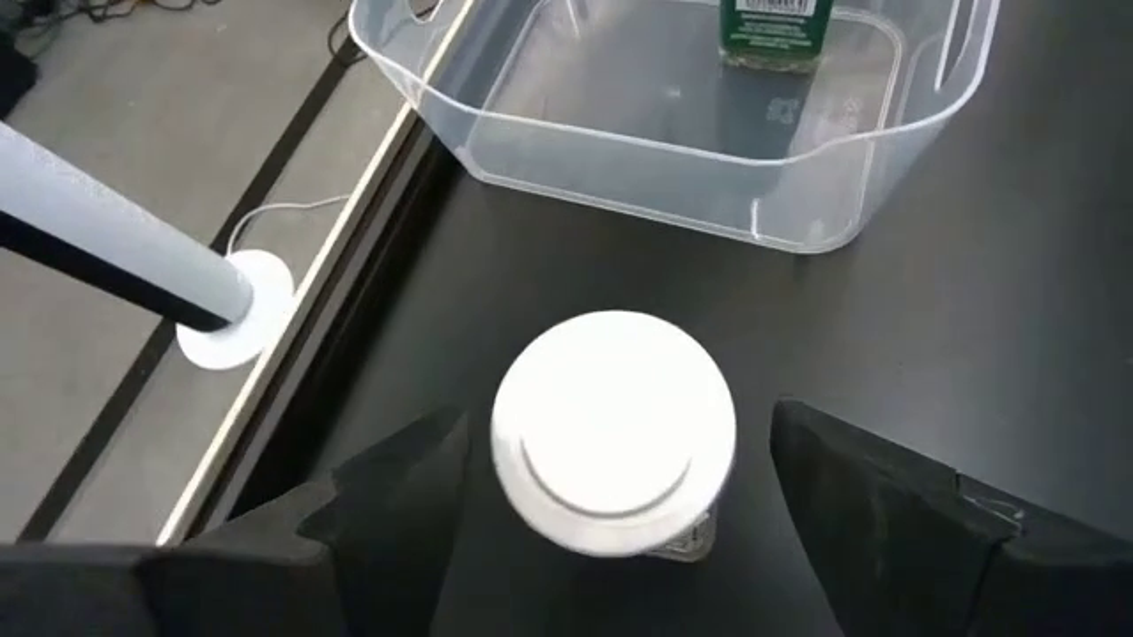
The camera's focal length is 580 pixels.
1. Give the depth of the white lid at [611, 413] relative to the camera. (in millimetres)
about 102 millimetres
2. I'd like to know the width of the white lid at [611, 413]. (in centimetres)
about 4.3 centimetres
